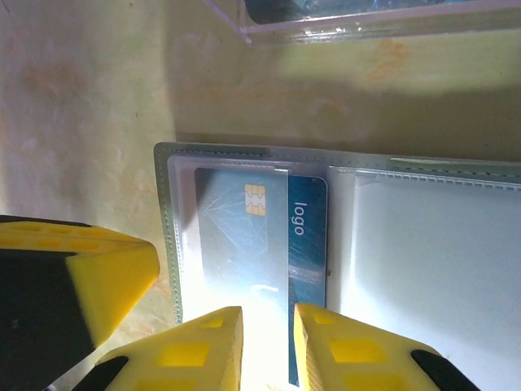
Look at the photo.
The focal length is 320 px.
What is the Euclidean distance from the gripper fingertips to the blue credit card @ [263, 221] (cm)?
3
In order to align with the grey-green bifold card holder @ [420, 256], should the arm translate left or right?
right
